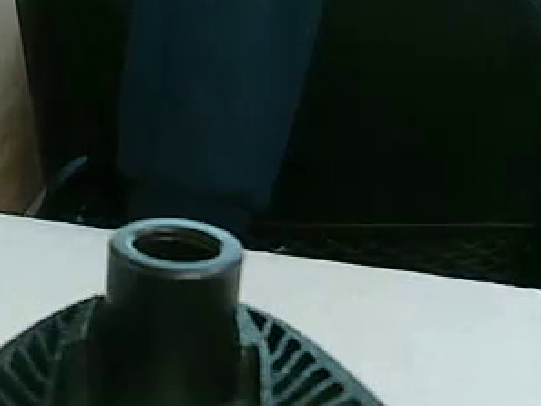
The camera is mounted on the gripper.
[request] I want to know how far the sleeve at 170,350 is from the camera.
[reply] 12.1 cm
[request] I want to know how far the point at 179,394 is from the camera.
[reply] 12.4 cm
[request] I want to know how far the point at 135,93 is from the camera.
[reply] 69.4 cm
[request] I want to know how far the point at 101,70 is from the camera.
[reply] 75.5 cm
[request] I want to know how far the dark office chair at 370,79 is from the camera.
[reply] 71.9 cm
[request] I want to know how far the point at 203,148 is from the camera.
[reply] 70.2 cm
